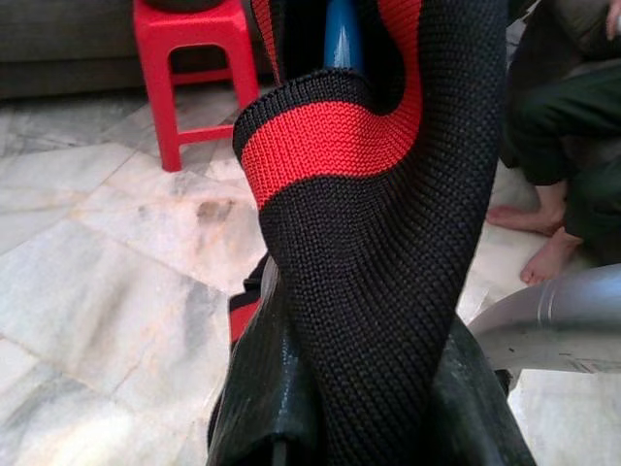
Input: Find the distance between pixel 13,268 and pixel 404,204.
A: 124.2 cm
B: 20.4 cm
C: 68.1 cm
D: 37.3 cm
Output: A
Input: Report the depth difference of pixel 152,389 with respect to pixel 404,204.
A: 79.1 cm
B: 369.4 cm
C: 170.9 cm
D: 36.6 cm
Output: A
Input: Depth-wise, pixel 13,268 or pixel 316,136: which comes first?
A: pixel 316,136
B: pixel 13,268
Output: A
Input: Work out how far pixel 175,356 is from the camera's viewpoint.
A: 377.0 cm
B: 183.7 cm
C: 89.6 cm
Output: C
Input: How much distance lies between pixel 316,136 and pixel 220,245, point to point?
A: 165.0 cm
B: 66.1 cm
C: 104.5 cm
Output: C
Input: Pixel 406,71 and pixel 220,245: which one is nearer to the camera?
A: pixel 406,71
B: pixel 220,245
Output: A
